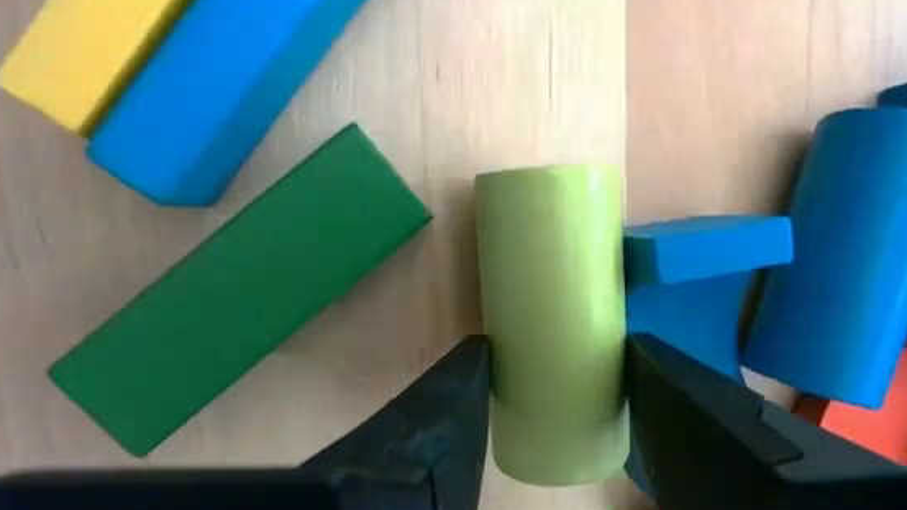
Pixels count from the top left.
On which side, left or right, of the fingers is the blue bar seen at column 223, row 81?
Left

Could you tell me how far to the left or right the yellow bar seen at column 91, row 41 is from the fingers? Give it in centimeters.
Left: 7.2 centimeters

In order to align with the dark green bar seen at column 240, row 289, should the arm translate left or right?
Left

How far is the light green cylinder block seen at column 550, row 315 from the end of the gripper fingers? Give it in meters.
0.019 meters

